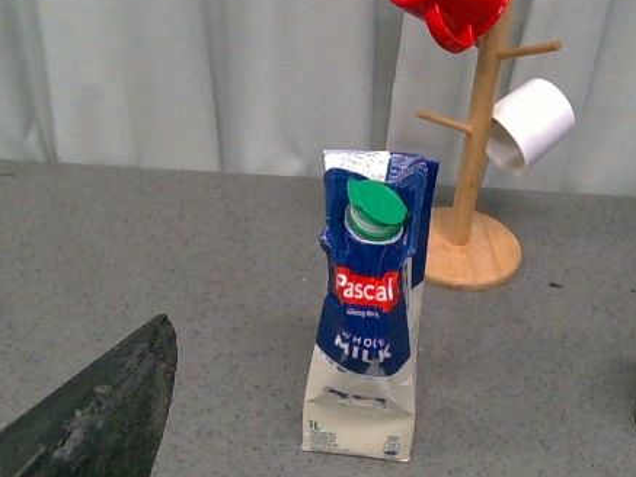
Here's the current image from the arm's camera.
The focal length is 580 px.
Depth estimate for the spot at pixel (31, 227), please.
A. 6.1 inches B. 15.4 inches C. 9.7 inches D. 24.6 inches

D

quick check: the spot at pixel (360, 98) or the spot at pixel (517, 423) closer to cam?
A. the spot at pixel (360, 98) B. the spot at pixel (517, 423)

B

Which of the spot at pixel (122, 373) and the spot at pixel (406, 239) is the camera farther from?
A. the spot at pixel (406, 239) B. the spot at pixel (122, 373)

A

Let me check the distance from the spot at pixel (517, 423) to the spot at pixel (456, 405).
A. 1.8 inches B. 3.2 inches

A

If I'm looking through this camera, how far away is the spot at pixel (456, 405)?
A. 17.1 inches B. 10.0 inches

A

